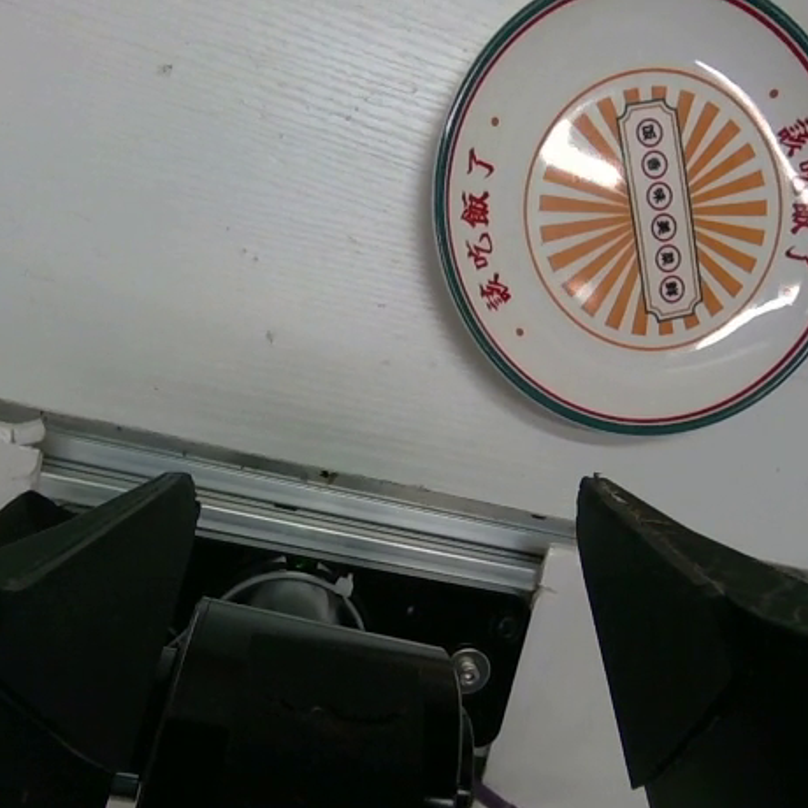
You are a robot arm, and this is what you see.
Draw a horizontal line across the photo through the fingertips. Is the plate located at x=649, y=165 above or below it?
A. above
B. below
A.
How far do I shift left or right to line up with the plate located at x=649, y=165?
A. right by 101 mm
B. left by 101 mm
A.
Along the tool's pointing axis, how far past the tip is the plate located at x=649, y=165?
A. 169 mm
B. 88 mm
A.
